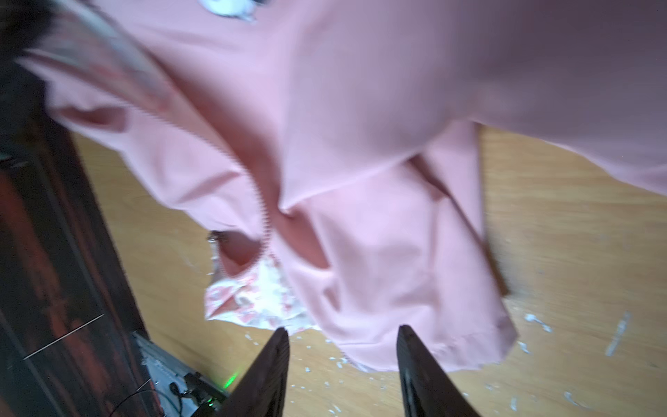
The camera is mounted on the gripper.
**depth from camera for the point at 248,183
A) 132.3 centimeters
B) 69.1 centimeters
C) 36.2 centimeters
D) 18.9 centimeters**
D

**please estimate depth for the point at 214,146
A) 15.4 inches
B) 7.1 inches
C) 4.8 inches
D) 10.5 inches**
B

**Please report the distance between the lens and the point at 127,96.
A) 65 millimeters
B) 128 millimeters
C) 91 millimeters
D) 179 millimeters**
D

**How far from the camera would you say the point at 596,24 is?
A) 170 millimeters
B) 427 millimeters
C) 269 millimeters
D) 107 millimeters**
D

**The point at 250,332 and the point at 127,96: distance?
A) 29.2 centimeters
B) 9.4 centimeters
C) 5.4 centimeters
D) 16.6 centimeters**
A

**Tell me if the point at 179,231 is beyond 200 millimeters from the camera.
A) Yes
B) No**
A

